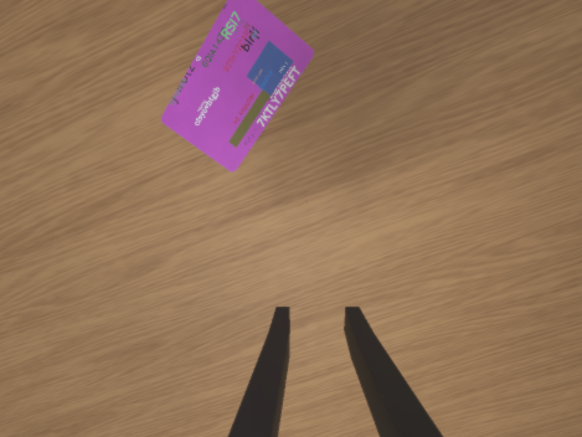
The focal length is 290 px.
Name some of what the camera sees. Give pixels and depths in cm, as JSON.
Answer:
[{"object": "card", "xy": [237, 81], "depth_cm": 16.9}]

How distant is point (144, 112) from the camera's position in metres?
0.175

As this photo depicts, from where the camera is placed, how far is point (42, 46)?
16.5cm

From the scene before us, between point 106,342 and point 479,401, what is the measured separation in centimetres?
31.3

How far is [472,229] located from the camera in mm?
196

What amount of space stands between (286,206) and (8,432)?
0.324m

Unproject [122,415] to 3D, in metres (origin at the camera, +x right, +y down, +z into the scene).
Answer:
(-0.147, 0.171, 0.245)

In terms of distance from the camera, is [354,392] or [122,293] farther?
[354,392]

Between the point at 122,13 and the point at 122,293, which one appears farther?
the point at 122,293

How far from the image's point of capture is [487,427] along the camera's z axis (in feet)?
0.817

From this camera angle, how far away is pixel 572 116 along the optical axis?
0.175 metres

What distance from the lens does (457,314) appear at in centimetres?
21.6

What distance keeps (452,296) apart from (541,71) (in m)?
0.152

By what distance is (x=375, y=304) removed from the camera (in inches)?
8.40

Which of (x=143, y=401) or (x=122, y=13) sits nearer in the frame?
(x=122, y=13)

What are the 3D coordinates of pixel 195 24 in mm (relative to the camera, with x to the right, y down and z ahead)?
(-53, -108, 162)

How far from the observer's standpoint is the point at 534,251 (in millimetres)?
201

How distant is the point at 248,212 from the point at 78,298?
146 millimetres
